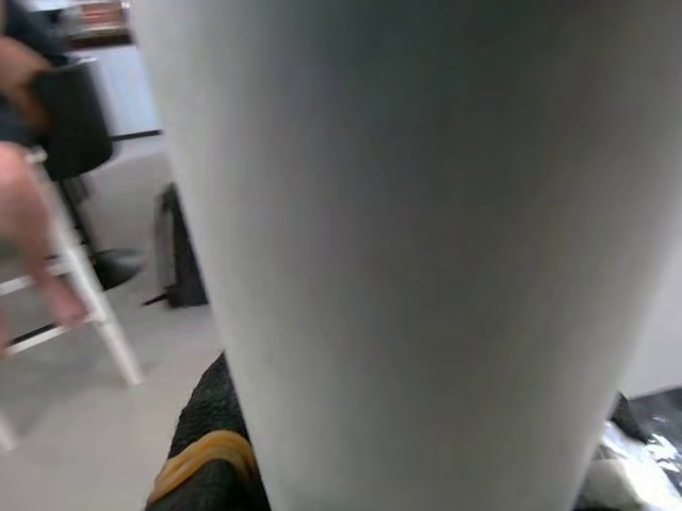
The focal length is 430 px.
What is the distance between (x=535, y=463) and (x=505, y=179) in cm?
4.5

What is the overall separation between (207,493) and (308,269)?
3.9 cm

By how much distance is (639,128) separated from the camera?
0.048 meters

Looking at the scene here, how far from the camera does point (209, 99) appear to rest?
0.181ft

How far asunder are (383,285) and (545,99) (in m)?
0.027

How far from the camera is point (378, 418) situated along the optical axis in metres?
0.059

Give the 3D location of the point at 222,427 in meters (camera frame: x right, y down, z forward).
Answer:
(-0.020, 0.029, 0.070)

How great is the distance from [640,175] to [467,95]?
0.075ft

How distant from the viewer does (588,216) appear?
50 millimetres

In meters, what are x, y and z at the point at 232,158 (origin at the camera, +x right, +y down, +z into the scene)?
(-0.013, -0.012, 0.053)

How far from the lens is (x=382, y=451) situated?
0.062m

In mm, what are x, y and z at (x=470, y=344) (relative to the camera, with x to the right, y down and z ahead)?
(16, 12, 55)

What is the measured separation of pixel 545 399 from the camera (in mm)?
59

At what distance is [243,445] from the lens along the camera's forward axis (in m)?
0.071

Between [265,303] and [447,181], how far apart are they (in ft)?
0.092

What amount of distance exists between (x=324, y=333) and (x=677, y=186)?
0.145 ft

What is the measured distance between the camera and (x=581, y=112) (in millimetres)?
46

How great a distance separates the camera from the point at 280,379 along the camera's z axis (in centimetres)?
6.2
